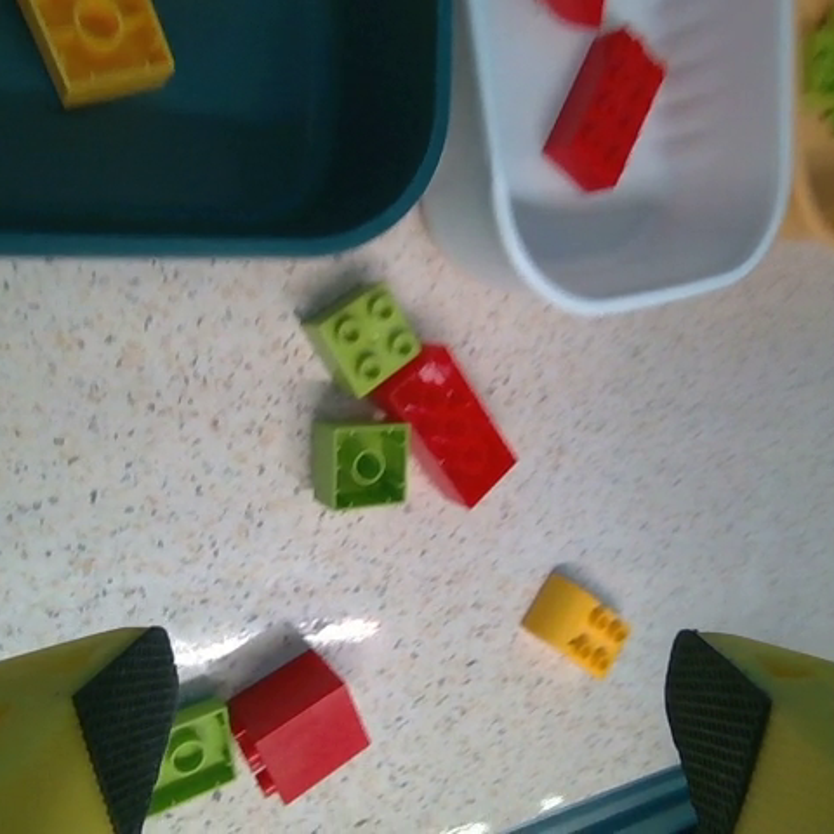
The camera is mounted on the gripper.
Query: Suppose someone rolled the pale yellow lego at x=105, y=47 directly at the small green brick at x=360, y=459. Would it head toward the right or left of the photo?
A: right
B: left
Result: A
Query: Scrolling through this picture from its upper end, which of the pale yellow lego at x=105, y=47 or the small green brick at x=360, y=459 do you come across first?
A: the small green brick
B: the pale yellow lego
Result: B
Query: If you subtract the horizontal image position of the pale yellow lego at x=105, y=47 from that of the small green brick at x=360, y=459, measured from the left edge, is the result positive?
A: no
B: yes
Result: B
